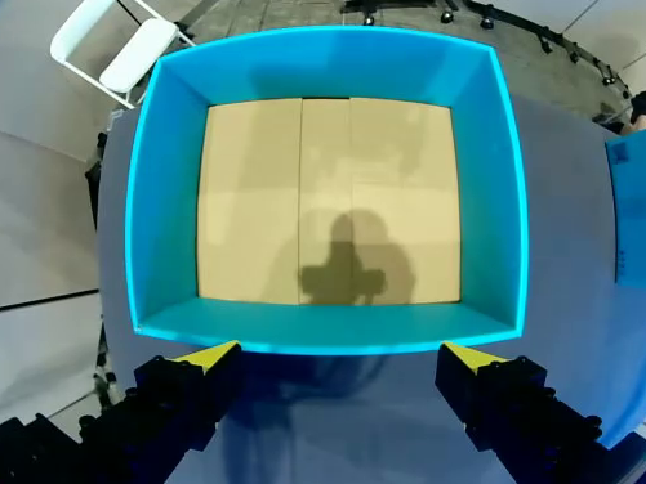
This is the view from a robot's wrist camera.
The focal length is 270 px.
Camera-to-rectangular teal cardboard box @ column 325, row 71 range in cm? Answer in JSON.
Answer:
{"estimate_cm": 27.9}
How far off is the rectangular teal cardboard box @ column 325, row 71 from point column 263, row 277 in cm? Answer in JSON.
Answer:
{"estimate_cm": 26.8}
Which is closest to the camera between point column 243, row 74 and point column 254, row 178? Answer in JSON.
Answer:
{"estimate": "point column 243, row 74"}
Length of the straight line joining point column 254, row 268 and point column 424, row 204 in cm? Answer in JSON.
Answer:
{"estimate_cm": 23.5}
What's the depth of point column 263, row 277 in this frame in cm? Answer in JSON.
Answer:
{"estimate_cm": 34.5}
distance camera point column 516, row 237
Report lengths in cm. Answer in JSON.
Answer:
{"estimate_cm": 20.1}
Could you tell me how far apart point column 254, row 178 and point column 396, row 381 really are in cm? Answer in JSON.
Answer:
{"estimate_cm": 33.9}
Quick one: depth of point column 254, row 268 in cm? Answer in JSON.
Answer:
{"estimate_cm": 34.5}
